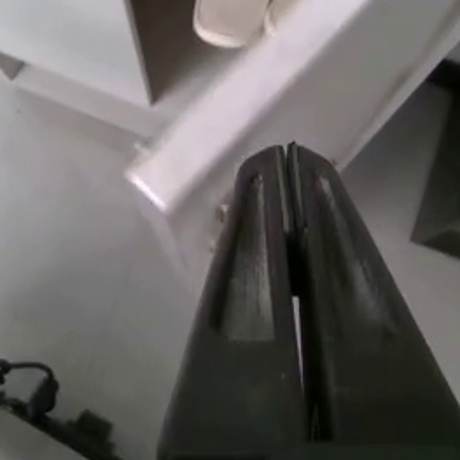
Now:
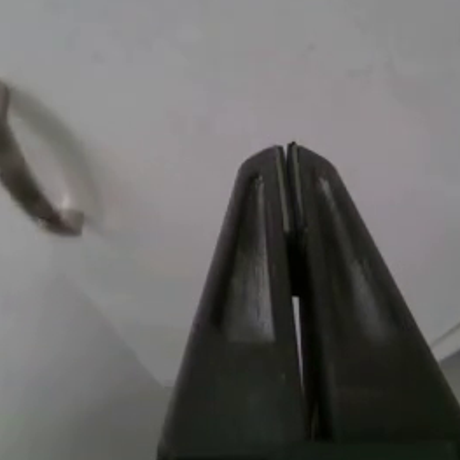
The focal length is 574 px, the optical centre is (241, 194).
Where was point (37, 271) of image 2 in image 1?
out of view
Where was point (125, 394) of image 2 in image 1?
[97, 212]
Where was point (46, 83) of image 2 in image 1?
out of view
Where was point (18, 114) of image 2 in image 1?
out of view
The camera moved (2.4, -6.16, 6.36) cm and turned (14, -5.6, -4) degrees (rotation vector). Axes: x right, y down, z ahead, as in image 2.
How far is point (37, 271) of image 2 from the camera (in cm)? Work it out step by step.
Same point in image 1: out of view, so can't triangulate
Depth ~ 100.9 cm
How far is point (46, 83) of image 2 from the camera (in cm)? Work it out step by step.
Same point in image 1: out of view, so can't triangulate
Depth ~ 18.5 cm
